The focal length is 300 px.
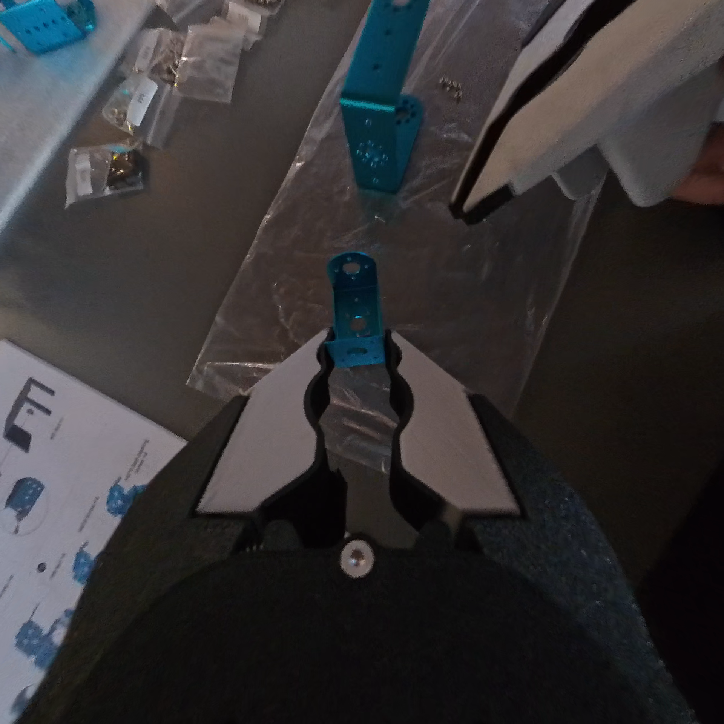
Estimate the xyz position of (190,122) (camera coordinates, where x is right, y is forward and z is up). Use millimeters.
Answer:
(-117, 208, 164)

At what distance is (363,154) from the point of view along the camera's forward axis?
0.16 m

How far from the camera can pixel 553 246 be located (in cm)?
16.5

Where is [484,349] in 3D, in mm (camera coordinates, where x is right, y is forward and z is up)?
(65, 162, 7)

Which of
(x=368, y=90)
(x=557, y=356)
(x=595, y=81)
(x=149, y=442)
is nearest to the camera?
(x=595, y=81)

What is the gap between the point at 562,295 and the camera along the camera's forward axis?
6.32 inches

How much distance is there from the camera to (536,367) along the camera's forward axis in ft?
0.52

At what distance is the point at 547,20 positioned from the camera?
0.344 feet

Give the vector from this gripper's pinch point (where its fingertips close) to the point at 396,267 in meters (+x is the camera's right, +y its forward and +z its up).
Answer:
(0.020, 0.022, 0.040)

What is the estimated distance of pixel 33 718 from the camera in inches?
1.54

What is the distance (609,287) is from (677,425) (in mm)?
74

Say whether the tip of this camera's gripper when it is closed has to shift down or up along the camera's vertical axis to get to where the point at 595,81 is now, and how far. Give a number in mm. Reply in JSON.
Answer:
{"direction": "up", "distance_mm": 56}

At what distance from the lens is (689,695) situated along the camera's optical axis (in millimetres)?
124

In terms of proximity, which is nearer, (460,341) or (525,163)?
(525,163)

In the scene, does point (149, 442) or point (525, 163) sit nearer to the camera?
point (525, 163)

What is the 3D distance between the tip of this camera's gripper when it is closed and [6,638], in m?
0.26

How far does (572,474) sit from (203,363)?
20.8 cm

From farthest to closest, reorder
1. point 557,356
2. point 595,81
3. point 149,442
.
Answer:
point 149,442
point 557,356
point 595,81

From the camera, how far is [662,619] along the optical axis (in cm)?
13.3

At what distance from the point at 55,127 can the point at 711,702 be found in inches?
18.93

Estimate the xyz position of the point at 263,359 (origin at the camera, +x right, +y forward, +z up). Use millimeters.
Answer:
(-58, 177, 1)

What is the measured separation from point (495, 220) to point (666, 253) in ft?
0.28

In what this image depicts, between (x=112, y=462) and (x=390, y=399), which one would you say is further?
(x=112, y=462)

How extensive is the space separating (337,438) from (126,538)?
11.2cm

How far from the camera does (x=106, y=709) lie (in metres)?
0.04

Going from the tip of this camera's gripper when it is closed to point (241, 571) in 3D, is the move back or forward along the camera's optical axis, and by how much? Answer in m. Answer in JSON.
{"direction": "back", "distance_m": 0.103}

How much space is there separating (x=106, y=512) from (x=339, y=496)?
13.8cm
